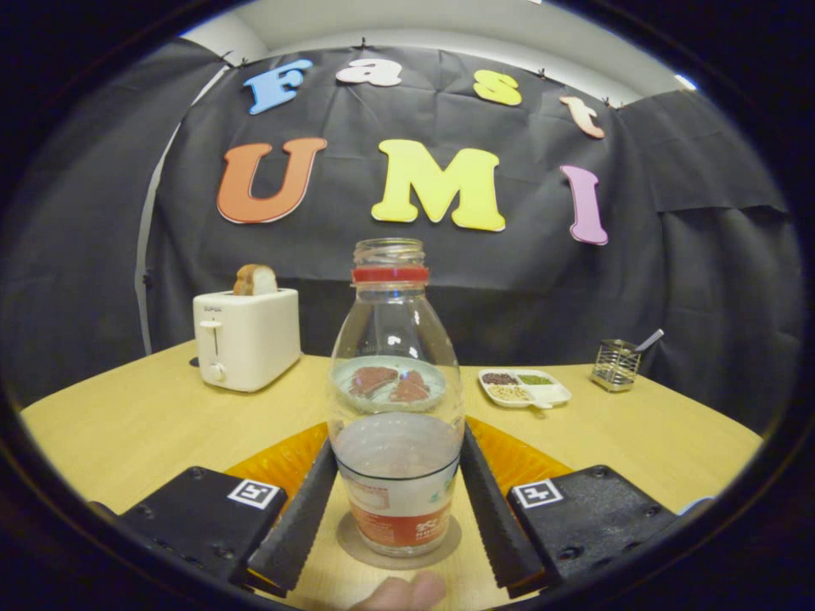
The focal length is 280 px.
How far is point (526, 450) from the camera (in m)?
0.099
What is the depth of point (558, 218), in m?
0.644
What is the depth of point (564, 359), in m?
0.690
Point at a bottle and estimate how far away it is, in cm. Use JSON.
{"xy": [396, 421], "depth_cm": 9.5}
